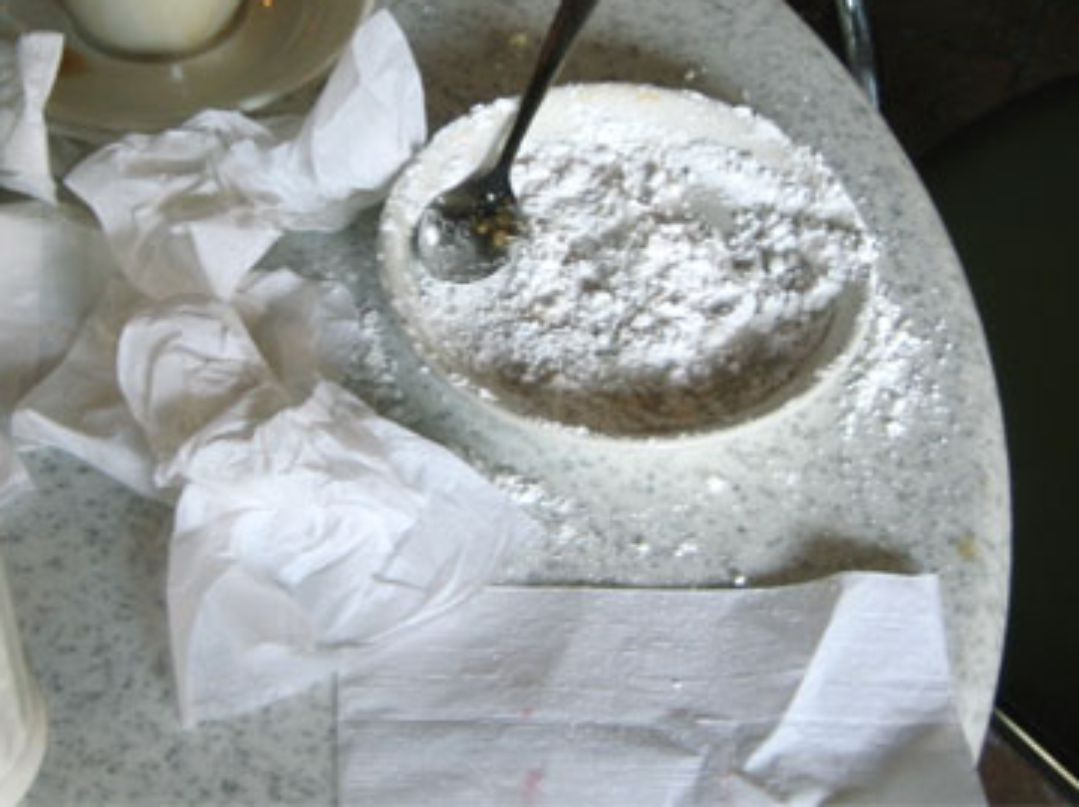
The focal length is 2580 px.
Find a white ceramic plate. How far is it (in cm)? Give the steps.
Location: (656, 306)
Endpoints: (381, 264), (871, 270)
Size in pixels = sqrt((871 - 381)^2 + (270 - 264)^2) = 490 px
Actual size ≈ 15.2 cm
Distance = focal length * actual size / size in pixels = 2580 * 15.2 / 490 = 80.0 cm
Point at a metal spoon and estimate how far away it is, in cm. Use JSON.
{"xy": [488, 195], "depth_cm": 81.0}
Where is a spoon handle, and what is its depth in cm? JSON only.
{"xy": [557, 49], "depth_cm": 82.7}
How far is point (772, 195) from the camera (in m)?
0.825
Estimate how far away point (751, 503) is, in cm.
75.5
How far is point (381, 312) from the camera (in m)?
0.799
